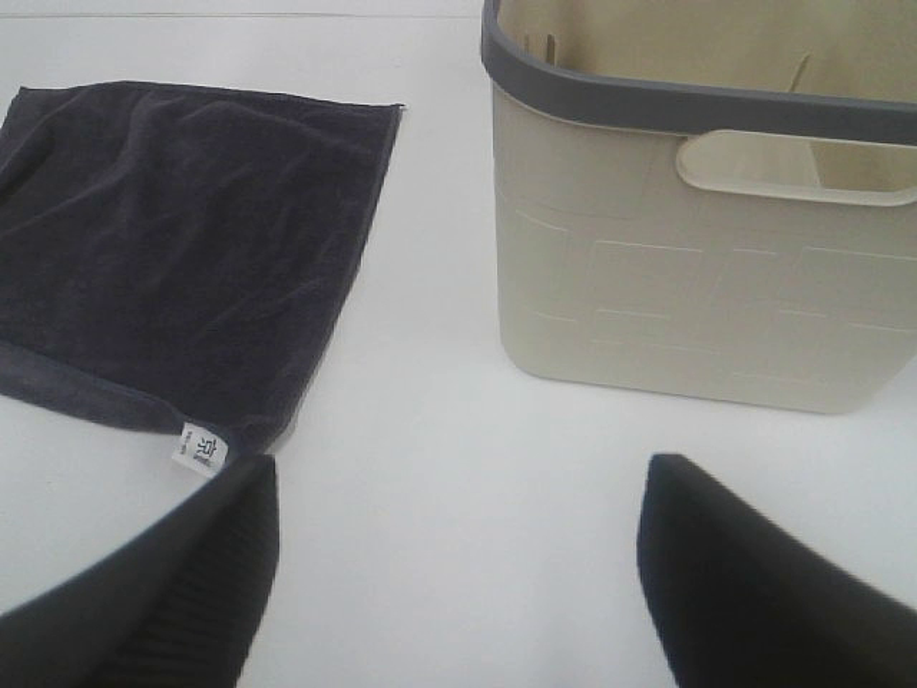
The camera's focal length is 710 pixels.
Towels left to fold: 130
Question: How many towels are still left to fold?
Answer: 130 towels

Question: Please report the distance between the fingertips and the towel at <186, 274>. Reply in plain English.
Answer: My estimate: 15.1 inches.

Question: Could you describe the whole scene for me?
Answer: A dark grey cloth with a small white tag lies on a white surface, on the left. To the right is a beige plastic basket with a grey rim and a handle opening, and two dark gripper fingers reach in from the bottom of the view.

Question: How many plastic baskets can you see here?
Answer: There is one plastic basket.

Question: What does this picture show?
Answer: It shows a dark cloth and a beige plastic basket on a white surface, with a gripper's dark fingers in the foreground.

